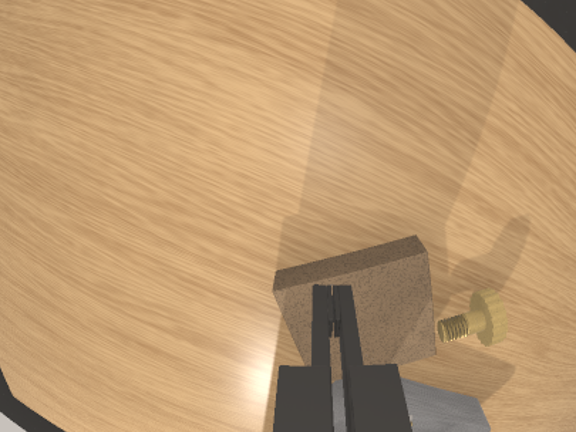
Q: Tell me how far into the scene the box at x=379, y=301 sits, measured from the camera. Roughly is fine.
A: ~20 centimetres
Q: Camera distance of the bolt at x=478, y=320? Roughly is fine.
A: ~21 centimetres
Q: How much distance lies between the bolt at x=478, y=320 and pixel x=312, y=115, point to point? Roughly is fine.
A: ~20 centimetres
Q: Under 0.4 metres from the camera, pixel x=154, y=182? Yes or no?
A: yes
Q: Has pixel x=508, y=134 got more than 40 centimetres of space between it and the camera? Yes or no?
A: no
